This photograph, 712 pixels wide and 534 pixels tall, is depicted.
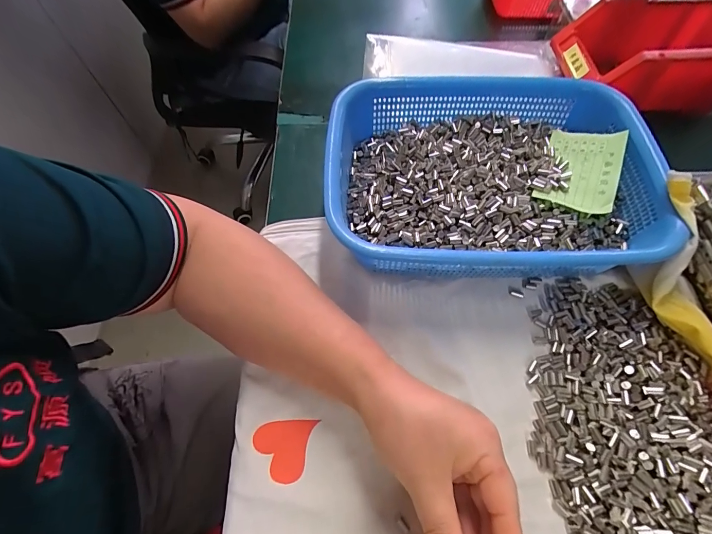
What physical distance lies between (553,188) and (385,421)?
25.8 cm

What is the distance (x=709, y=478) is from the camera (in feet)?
0.758

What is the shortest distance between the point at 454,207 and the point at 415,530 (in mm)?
251

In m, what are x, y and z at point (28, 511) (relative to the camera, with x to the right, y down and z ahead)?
(-0.165, 0.123, 0.185)

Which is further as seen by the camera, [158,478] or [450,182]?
[158,478]

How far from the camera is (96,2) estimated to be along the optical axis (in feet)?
2.337

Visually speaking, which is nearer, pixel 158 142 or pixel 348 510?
pixel 348 510

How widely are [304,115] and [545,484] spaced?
0.438 meters

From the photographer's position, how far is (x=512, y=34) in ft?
1.735

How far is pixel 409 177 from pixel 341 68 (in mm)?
285

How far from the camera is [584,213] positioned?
1.038 feet

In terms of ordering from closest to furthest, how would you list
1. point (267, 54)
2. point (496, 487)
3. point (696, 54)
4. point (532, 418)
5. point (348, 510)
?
point (496, 487)
point (348, 510)
point (532, 418)
point (696, 54)
point (267, 54)

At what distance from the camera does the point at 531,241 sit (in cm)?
30.4

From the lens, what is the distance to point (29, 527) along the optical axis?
18.6 centimetres

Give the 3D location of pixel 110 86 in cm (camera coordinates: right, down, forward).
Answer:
(-64.7, -47.8, 94.6)

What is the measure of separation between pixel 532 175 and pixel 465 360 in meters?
0.184

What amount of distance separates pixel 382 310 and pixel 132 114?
1.080 m

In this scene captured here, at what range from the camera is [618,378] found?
0.893 ft

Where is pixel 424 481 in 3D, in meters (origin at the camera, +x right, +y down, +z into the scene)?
(0.039, 0.123, 0.205)

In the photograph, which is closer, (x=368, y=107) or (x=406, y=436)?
(x=406, y=436)

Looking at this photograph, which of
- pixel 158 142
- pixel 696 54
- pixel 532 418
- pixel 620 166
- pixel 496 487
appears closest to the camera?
pixel 496 487

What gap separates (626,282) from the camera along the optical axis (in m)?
0.322

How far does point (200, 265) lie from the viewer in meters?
0.269
